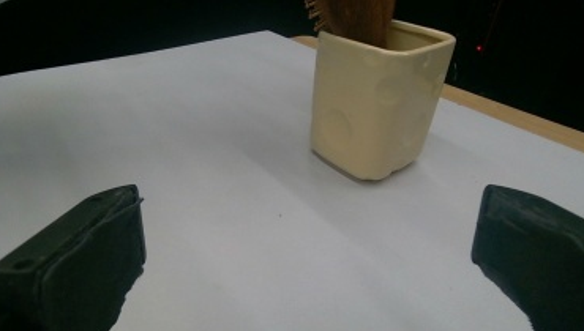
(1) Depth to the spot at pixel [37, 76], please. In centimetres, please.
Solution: 44.2 cm
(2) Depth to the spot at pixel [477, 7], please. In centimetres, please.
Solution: 165.6 cm
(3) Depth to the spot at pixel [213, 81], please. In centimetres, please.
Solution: 45.3 cm
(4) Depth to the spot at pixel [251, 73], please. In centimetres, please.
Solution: 48.3 cm
